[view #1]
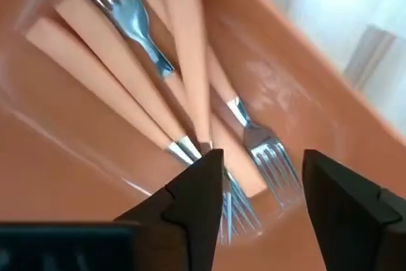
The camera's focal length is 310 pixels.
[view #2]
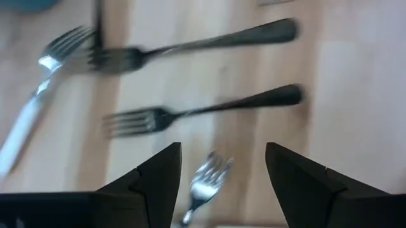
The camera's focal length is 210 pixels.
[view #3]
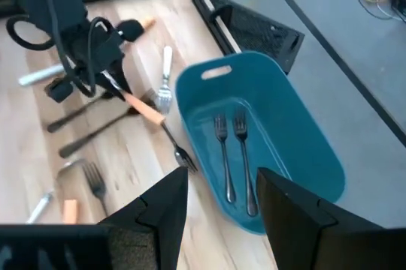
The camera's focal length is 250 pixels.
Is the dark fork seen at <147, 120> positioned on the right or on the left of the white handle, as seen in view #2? right
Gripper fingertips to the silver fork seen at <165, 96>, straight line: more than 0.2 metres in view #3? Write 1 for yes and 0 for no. 1
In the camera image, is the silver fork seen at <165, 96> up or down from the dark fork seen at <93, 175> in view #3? up
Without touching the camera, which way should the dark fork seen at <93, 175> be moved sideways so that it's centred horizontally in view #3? right
